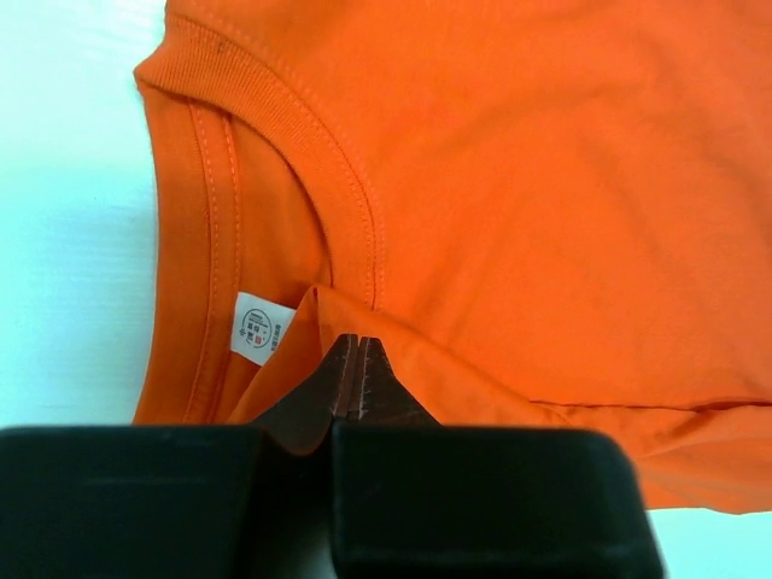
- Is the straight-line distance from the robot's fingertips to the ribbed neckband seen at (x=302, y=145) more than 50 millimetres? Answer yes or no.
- yes
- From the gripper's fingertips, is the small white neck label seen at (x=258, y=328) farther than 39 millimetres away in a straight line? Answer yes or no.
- yes
